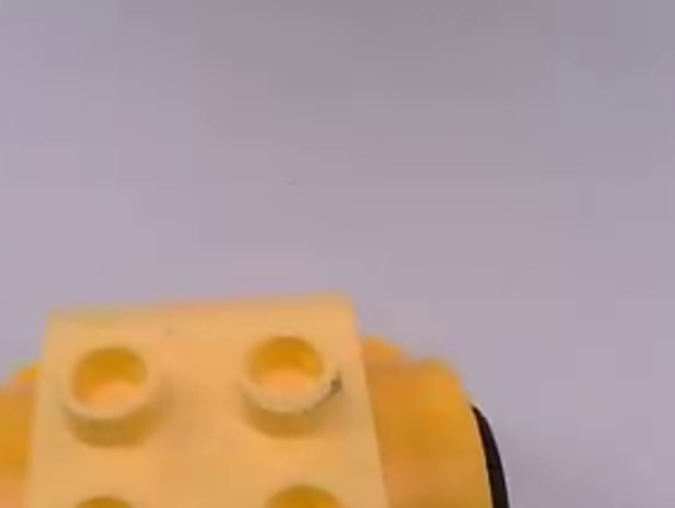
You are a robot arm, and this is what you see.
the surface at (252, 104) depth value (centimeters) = 18.6
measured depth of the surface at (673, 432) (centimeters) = 13.3
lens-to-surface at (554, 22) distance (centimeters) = 20.9
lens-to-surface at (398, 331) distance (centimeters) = 14.5
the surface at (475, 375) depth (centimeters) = 13.9
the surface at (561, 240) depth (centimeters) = 16.1
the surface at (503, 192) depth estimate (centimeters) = 16.9
